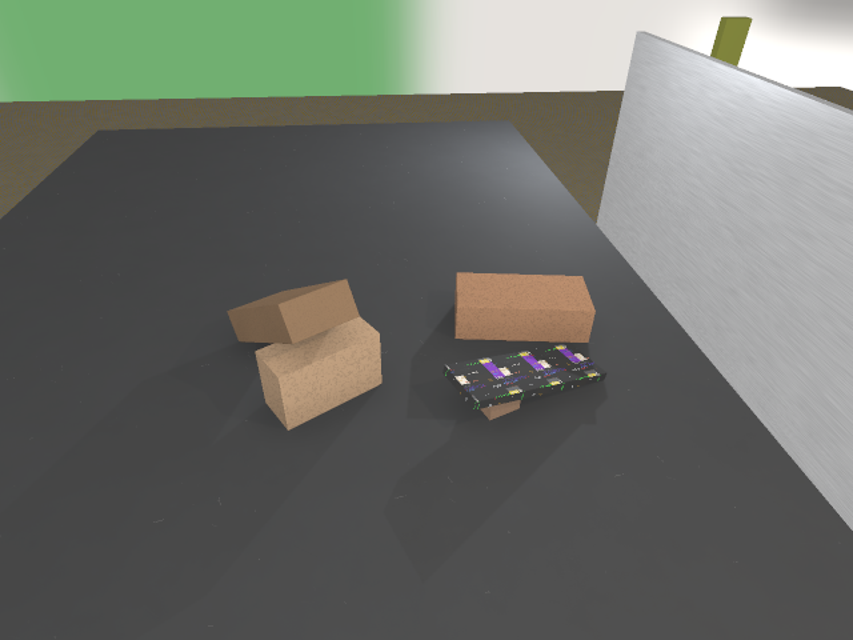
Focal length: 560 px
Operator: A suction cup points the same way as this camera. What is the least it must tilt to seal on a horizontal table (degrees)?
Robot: 54°.
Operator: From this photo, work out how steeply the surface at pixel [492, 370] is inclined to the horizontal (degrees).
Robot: 11°.
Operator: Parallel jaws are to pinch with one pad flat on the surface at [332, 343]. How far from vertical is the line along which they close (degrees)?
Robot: 0°.
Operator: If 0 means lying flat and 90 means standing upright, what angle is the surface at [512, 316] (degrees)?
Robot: 90°.
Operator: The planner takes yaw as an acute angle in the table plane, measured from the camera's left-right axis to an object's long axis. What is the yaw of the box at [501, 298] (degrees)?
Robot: 2°.
